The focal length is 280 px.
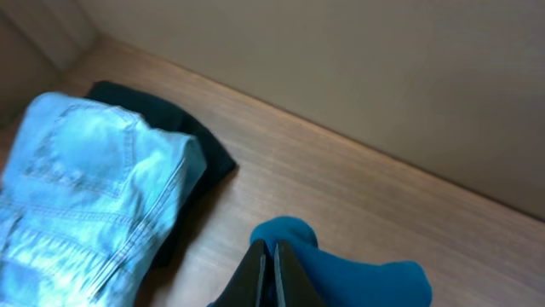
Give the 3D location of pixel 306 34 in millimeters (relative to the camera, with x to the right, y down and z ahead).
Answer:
(36, -129, 298)

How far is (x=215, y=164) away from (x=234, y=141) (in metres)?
0.07

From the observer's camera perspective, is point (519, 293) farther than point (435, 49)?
Yes

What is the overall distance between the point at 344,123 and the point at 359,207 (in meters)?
0.13

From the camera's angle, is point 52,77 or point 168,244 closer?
point 168,244

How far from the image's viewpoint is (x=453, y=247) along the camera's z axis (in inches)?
15.06

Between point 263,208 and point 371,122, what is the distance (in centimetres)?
19.9

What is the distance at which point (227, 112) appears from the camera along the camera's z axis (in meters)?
0.48

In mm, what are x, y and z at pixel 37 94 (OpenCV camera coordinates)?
(-446, -113, 518)

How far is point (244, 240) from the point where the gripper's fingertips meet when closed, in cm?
31.4

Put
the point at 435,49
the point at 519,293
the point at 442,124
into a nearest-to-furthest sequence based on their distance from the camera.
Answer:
the point at 435,49, the point at 442,124, the point at 519,293

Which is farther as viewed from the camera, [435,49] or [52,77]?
[52,77]

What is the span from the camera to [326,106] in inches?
15.85

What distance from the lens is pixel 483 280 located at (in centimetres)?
36.5

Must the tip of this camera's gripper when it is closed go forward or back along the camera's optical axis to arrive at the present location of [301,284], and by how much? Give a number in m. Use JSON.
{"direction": "back", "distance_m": 0.032}

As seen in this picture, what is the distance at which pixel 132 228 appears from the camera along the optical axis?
32.2cm

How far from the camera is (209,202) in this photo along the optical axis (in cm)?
41.8

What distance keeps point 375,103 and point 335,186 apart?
5.56 inches

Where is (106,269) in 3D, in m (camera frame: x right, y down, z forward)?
(-0.181, 0.125, 0.297)

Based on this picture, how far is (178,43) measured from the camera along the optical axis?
0.45 meters

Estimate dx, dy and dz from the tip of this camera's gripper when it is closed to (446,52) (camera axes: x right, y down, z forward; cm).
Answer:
(15.2, -12.2, 14.3)

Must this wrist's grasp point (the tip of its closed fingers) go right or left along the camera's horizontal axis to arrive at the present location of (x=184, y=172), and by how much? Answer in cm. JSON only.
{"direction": "left", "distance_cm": 11.0}

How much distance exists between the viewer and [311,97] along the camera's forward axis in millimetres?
404

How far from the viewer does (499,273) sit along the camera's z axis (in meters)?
0.37

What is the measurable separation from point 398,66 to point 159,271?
1.283 feet

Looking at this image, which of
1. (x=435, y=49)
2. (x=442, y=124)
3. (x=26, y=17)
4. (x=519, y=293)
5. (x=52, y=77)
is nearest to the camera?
(x=435, y=49)

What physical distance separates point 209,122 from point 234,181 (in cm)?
11.8
